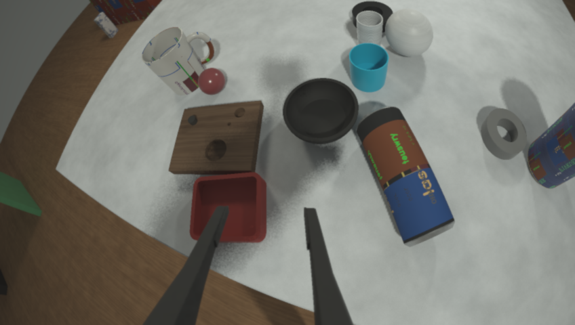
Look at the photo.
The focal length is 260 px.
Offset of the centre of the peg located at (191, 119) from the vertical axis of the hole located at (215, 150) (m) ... 0.062 m
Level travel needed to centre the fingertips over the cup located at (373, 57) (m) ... 0.214 m
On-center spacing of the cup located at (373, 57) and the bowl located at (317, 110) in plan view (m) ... 0.086 m
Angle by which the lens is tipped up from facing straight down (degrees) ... 26 degrees
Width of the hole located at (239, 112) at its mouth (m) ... 0.015 m
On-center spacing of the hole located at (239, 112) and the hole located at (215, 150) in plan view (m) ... 0.057 m
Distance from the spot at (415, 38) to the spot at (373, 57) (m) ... 0.061 m
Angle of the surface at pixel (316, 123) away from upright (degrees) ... 90 degrees
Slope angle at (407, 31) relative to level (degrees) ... 50 degrees
